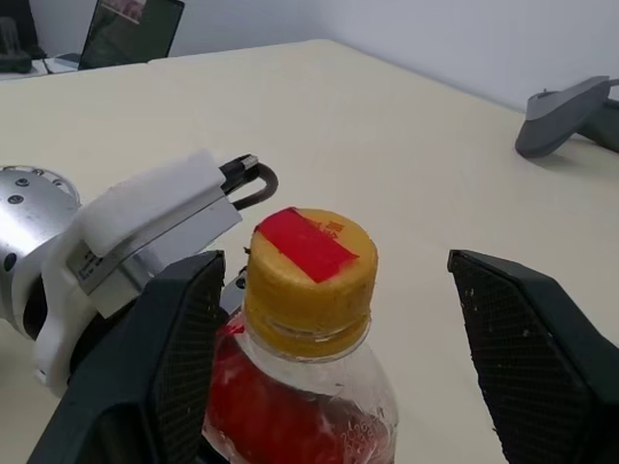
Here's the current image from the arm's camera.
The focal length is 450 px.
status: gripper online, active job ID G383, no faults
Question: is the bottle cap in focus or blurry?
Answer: Reasonably in focus

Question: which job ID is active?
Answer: The active job ID is G383.

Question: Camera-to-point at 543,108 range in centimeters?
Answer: 50.5 cm

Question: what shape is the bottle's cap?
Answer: Short cylinder

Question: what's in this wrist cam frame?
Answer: A clear bottle with red contents stands between two black gripper fingers, with white and silver robot hardware to the left and a pale tabletop behind.

